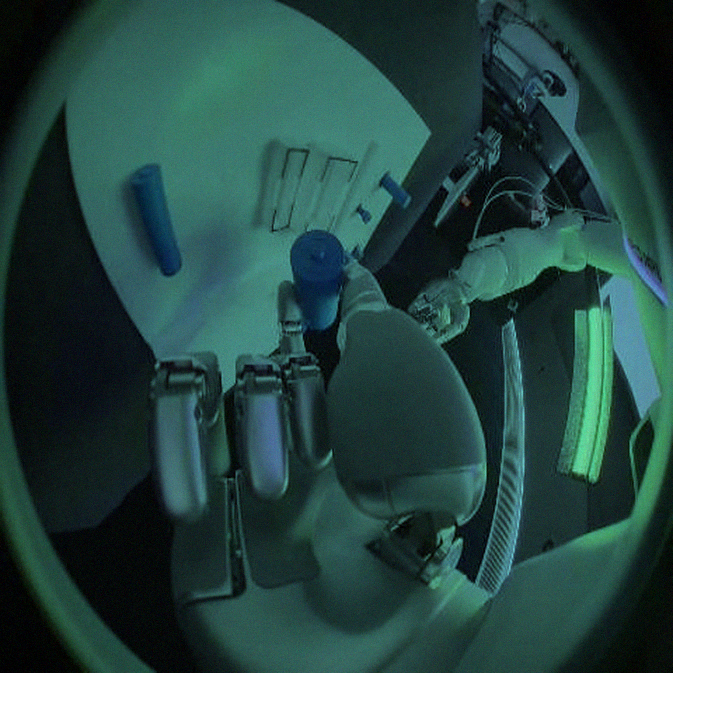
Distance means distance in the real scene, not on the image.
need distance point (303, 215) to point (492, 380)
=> It's about 223.7 cm.
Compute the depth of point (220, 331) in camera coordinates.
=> Close to 19.2 cm.
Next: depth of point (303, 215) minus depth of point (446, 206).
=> Estimated -110.8 cm.
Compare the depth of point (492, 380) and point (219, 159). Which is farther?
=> Point (492, 380), I'd say.
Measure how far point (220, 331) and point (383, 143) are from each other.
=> Best guess: 25.2 cm.
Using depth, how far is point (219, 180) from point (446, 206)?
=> Just about 174.5 cm.
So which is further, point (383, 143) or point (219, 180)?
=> Point (383, 143) is farther.
